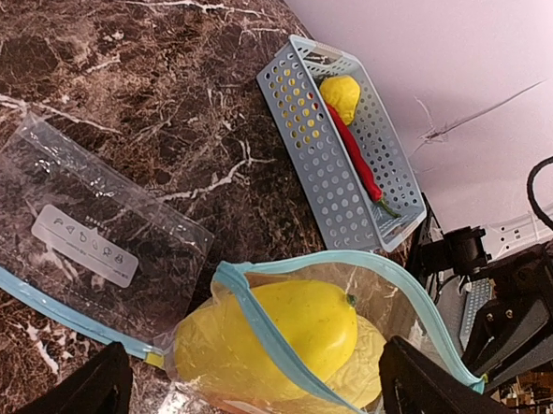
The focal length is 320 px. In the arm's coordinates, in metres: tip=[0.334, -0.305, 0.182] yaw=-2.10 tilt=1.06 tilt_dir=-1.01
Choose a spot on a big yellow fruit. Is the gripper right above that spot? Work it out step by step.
Big yellow fruit: at (221, 357)
Where the gripper would land: (114, 342)
Offset right in the image ~ 0.026 m
Offset up in the image ~ -0.002 m
Image right, in the arm's axes = (cos(yaw), sin(yaw)) = (cos(-2.10), sin(-2.10)) = (-0.505, -0.863)
Image up, in the arm's axes = (-sin(yaw), cos(yaw)) = (0.863, -0.505)
Move = offset right * image right + offset up * image up = 0.026 * (-0.505, -0.863) + (-0.002) * (0.863, -0.505) = (-0.015, -0.021) m
Goal = tip + move = (0.334, -0.305) + (-0.015, -0.021) = (0.319, -0.326) m
Length of the move = sqrt((-0.015)**2 + (-0.021)**2) = 0.026 m
Lined up (within 0.02 m)? 0.026 >= 0.02, so no
